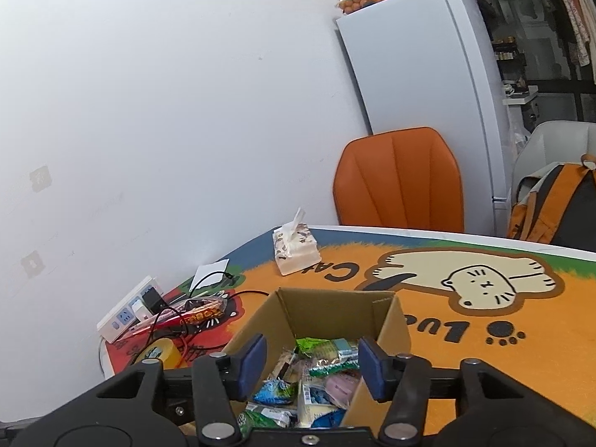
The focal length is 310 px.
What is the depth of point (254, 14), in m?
0.78
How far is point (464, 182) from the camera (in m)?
1.04
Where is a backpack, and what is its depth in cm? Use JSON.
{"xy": [572, 208], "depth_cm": 54.9}
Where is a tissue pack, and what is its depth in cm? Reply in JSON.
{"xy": [295, 250], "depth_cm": 61.8}
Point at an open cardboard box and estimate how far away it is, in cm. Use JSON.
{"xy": [334, 306], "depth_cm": 34.8}
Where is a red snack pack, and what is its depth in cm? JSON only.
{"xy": [199, 313], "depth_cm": 55.7}
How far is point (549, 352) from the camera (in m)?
0.27
